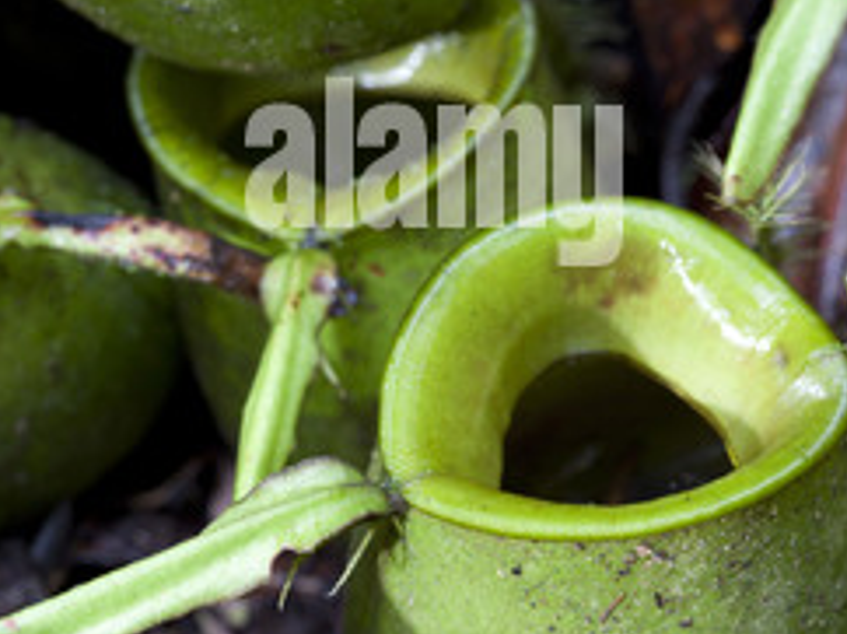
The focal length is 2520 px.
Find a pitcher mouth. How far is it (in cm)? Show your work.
Position in the image: (635, 320)
Edge pixels: (386, 387), (845, 355)
Size in the image = sqrt((845 - 386)^2 + (387 - 355)^2) = 460 px
True size: about 3.7 cm
Depth = focal length * true size / size in the image = 2520 * 3.7 / 460 = 20.3 cm
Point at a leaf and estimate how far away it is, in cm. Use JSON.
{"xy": [173, 576], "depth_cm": 18.6}
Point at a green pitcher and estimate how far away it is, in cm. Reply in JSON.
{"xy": [589, 572], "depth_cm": 19.0}
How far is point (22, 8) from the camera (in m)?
0.250
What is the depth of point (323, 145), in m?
0.235
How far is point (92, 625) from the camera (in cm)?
18.5
